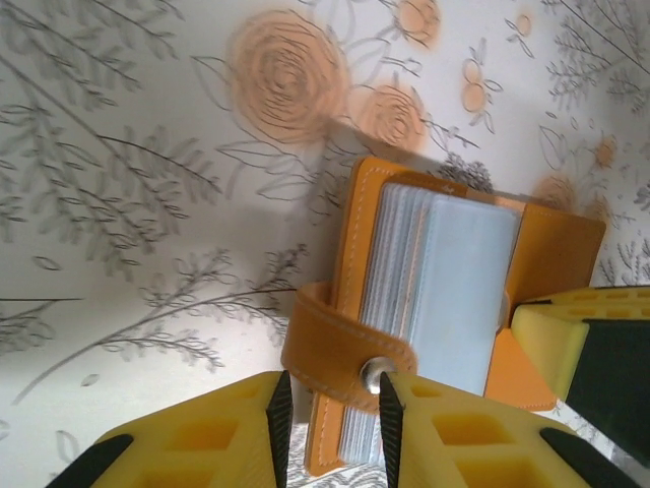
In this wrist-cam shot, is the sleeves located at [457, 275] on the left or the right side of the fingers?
right
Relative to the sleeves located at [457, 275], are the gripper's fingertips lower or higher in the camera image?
lower
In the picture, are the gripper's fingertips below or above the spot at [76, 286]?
below
